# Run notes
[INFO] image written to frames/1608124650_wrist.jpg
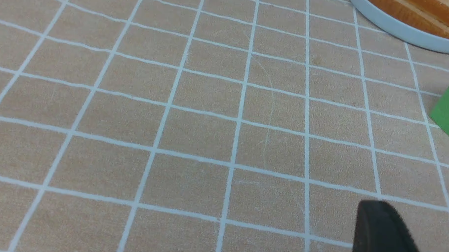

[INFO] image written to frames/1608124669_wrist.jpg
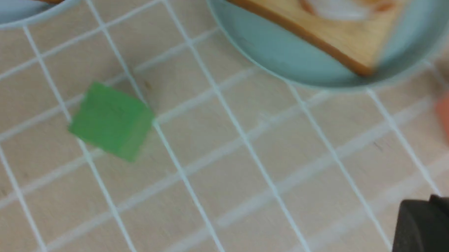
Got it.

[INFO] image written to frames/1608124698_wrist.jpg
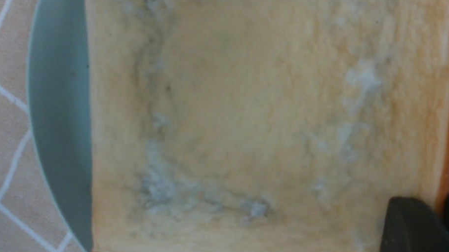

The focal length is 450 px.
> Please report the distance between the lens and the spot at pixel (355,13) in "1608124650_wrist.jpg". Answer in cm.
43.0 cm
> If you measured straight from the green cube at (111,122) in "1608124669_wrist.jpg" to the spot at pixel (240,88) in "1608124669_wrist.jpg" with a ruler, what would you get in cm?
9.3 cm
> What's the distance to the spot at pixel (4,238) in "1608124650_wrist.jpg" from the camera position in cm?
22.4 cm
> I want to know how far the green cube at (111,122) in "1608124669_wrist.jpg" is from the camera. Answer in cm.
28.2 cm
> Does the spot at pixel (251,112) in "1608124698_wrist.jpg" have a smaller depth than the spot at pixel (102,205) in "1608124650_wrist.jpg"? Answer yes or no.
Yes
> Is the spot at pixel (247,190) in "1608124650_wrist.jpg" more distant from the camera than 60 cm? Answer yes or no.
No
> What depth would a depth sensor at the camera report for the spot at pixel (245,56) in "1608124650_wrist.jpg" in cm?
35.3 cm
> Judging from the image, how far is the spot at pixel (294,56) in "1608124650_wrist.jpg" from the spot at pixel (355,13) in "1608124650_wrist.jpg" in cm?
10.8 cm
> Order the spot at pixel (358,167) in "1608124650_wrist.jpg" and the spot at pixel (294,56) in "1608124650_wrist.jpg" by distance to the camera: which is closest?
The spot at pixel (358,167) in "1608124650_wrist.jpg"
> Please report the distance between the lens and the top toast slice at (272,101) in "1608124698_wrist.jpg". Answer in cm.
12.5 cm
